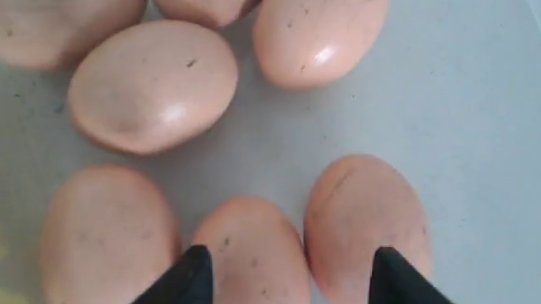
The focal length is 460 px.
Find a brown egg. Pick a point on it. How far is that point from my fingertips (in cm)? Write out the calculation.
Where the fingertips would meet: at (295, 278), depth ≈ 12.0 cm
Brown egg: at (154, 87), depth ≈ 14.1 cm
Ahead = object depth − fingertip depth = 14.1 − 12.0 = 2.1 cm
Right of the fingertips ≈ -4.3 cm
Down from the fingertips ≈ -5.3 cm
Total distance = √(ahead² + right² + down²) = √(2.1² + (-4.3)² + (-5.3)²) = 7.1 cm
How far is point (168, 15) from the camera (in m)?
0.162
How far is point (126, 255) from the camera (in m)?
0.134
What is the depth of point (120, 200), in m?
0.137
